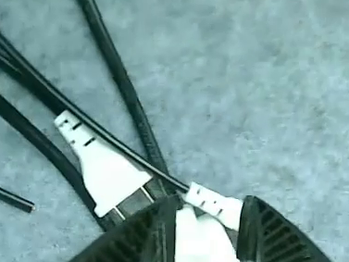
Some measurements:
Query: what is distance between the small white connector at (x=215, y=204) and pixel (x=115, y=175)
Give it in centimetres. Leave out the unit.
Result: 4
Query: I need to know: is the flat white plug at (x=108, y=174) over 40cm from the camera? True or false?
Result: False.
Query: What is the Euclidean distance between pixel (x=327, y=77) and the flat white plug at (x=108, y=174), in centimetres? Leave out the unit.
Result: 10
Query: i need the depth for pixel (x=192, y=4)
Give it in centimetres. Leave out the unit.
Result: 16
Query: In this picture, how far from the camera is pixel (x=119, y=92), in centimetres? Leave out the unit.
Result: 16
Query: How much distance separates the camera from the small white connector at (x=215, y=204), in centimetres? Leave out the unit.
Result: 16
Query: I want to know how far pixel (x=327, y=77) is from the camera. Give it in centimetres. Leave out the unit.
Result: 17
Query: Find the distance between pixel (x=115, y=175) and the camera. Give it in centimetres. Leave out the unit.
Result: 16
